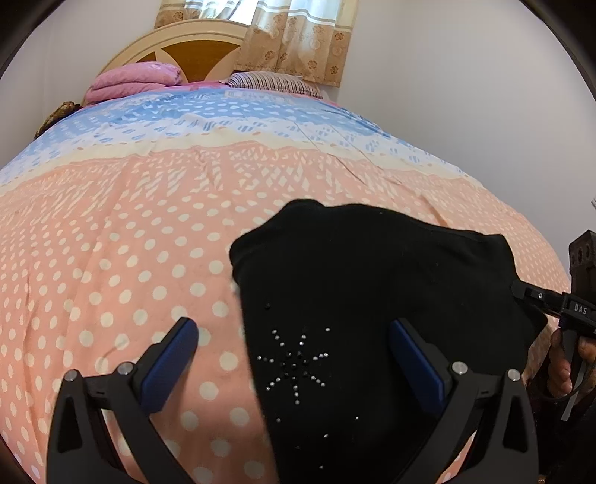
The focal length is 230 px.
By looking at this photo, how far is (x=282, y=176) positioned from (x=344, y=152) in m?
0.201

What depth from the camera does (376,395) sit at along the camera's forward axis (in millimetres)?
92

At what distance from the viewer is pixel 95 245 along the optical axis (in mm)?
134

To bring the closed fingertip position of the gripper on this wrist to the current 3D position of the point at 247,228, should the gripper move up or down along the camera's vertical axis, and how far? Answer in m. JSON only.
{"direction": "up", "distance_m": 0.055}

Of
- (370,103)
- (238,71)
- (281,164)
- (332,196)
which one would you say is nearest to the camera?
(332,196)

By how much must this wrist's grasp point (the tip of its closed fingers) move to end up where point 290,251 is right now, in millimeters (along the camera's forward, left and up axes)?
(9, 0, 37)

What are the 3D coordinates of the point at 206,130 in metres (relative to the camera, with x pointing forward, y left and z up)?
(0.351, 0.154, 0.225)

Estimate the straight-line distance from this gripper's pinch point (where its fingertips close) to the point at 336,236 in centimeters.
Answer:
5.8

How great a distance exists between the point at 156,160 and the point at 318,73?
1.791 meters

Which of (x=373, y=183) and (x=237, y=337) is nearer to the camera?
(x=237, y=337)

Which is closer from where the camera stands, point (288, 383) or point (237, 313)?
point (288, 383)

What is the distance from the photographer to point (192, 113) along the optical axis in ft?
1.516

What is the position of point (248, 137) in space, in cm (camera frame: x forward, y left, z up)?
(34.5, 7.2, 19.7)

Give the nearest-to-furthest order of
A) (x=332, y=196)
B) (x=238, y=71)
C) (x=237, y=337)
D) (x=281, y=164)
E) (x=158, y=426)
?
(x=158, y=426) < (x=237, y=337) < (x=332, y=196) < (x=281, y=164) < (x=238, y=71)

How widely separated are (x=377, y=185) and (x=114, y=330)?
0.323 m

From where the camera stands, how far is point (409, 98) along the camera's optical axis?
49.79 inches

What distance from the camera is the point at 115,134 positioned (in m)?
0.311

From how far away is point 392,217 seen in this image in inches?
6.57

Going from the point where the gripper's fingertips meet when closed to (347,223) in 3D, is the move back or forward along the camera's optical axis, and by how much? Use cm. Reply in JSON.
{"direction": "forward", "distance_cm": 2.6}

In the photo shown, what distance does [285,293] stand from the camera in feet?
0.409

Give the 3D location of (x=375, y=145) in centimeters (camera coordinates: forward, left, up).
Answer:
(49.8, -21.2, 27.3)

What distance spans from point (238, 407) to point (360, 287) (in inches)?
3.69

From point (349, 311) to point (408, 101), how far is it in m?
1.885

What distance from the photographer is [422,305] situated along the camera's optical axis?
127 mm

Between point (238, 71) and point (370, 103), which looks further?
point (370, 103)

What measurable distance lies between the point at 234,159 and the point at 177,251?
0.172m

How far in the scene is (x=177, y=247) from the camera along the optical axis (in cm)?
14.8
